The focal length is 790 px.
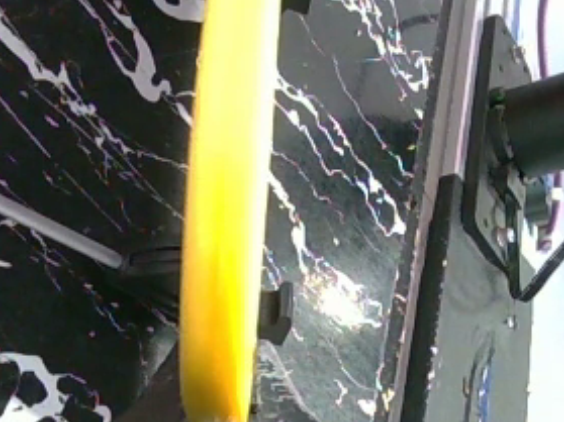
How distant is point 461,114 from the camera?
0.507 metres

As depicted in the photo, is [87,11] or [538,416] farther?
[538,416]

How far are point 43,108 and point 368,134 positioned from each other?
8.28 inches

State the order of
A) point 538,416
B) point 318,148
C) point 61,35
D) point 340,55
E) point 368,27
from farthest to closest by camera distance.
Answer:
point 538,416 > point 368,27 > point 340,55 > point 318,148 > point 61,35

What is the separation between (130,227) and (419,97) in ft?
0.867

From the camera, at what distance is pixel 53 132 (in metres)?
0.246

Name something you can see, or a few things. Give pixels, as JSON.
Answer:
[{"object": "whiteboard", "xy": [233, 130]}]

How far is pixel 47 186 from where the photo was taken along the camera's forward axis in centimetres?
23.9

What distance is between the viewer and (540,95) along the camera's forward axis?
523 mm

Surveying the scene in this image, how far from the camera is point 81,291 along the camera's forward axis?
0.241 m

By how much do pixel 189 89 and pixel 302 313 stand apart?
0.105 metres

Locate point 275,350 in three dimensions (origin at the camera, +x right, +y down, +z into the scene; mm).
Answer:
(-3, 55, 307)

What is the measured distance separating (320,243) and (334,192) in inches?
1.22

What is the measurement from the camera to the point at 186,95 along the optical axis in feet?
0.995

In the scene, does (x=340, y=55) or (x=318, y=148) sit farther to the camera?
(x=340, y=55)

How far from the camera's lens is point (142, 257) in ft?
0.828

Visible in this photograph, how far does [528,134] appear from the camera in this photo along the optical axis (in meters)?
0.525

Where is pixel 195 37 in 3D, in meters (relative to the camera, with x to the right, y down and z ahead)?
(-0.035, -0.069, 0.315)
